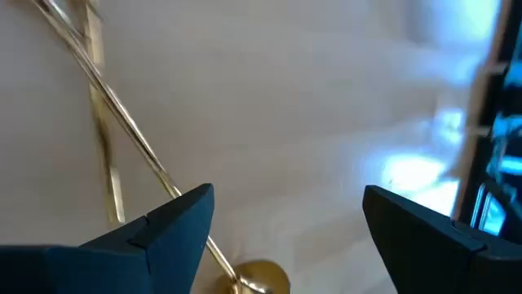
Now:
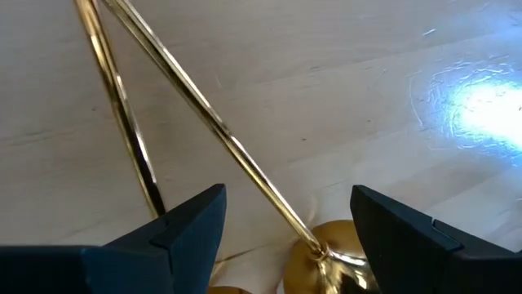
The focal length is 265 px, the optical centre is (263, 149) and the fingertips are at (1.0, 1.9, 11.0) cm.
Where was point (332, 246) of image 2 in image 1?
[245, 276]
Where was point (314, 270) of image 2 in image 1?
[230, 292]
